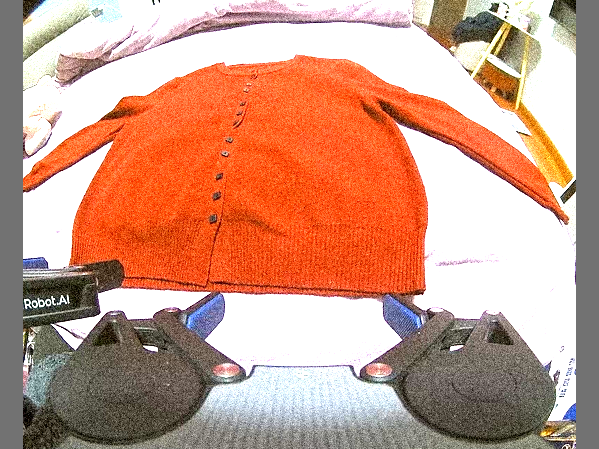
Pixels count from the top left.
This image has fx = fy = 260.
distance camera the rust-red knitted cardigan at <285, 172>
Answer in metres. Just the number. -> 0.306
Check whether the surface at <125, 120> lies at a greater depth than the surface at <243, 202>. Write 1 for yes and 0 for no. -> 1
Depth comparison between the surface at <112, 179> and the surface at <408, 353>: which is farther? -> surface at <112, 179>
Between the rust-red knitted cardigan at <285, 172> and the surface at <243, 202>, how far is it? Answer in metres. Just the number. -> 0.064
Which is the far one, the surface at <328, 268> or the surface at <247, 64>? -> surface at <247, 64>
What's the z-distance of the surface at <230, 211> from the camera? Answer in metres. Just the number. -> 0.279
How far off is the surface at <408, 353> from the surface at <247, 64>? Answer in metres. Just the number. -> 0.613
